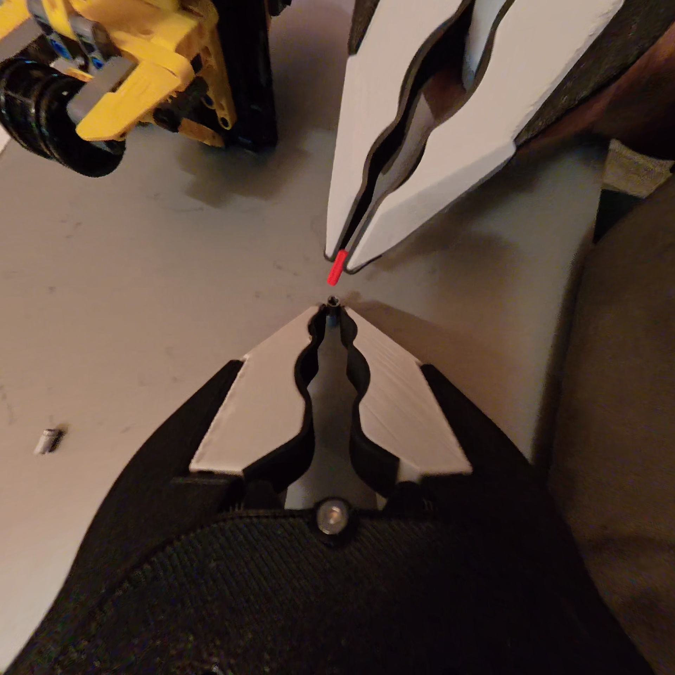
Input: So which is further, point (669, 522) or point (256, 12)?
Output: point (256, 12)
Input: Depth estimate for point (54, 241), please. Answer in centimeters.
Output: 15.2
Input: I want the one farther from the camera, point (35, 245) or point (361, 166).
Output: point (35, 245)
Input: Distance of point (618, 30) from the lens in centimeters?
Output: 7.6
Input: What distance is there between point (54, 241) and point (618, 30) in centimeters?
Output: 24.1
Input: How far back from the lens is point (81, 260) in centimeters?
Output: 15.1
